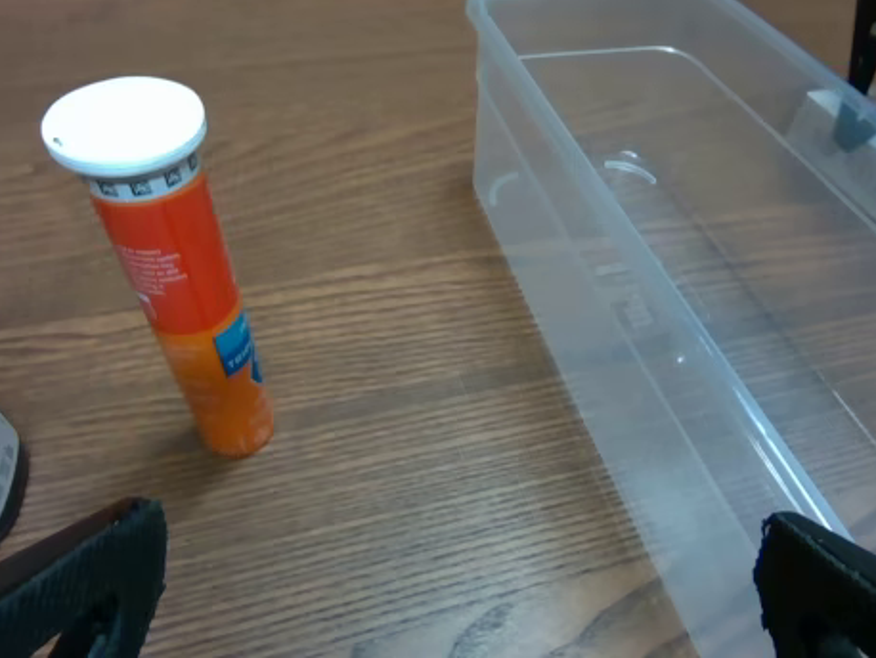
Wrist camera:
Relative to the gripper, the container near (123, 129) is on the left.
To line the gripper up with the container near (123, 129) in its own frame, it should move 72 millimetres to the left and 50 millimetres up.
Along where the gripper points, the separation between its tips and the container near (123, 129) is 66 millimetres.
